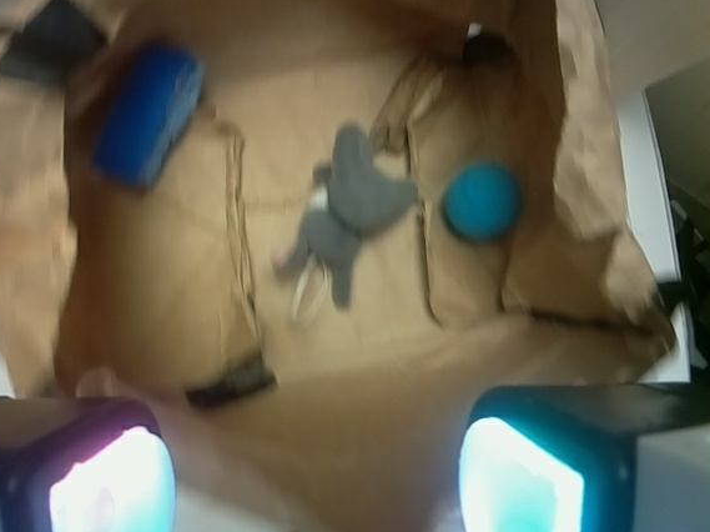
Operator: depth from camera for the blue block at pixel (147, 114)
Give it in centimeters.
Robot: 20.1 centimeters
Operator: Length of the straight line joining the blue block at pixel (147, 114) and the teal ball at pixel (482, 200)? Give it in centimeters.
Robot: 17.7 centimeters
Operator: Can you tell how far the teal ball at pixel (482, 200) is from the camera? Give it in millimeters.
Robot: 215 millimeters
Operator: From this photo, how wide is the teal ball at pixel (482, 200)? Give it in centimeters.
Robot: 3.9 centimeters
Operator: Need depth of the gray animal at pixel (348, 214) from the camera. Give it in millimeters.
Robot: 204 millimeters
